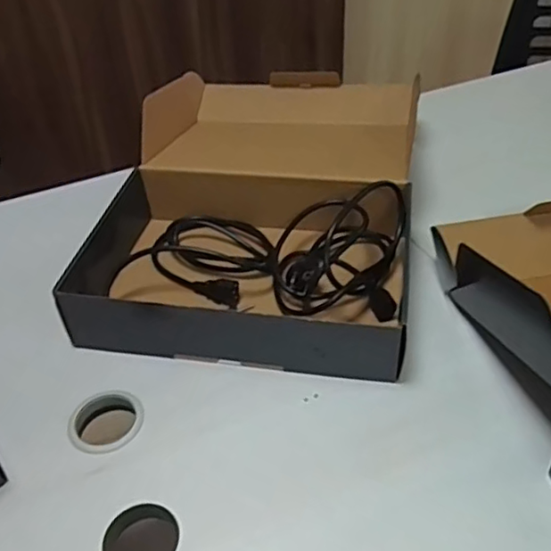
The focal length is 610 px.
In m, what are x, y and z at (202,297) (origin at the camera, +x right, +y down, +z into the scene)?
(-0.082, 0.025, 0.687)

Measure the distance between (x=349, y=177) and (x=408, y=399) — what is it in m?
0.275

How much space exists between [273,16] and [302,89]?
2.433 feet

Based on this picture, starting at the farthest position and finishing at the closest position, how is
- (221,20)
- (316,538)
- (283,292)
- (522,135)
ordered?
(221,20) > (522,135) > (283,292) > (316,538)

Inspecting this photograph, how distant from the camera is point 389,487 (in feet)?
1.640

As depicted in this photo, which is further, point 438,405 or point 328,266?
point 328,266

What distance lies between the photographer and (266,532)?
476mm

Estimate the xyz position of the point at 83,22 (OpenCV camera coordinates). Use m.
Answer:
(-0.451, -0.593, 1.426)

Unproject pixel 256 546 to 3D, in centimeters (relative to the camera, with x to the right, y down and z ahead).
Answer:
(-1.5, 20.8, 46.8)

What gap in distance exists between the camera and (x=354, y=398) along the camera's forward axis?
1.870ft

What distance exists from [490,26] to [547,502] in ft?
6.496

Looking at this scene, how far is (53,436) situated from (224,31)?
1274mm

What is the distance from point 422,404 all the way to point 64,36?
129.8cm

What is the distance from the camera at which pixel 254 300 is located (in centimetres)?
67.5

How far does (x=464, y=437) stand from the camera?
53.4 cm

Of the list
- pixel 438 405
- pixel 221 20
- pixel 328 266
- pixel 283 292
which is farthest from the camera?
pixel 221 20

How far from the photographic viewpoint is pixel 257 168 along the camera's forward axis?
736mm

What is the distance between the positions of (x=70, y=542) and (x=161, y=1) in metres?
1.313

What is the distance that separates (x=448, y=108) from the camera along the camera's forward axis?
996mm

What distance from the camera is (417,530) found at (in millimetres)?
473

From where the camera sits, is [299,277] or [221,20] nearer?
[299,277]

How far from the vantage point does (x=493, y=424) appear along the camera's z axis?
539 mm
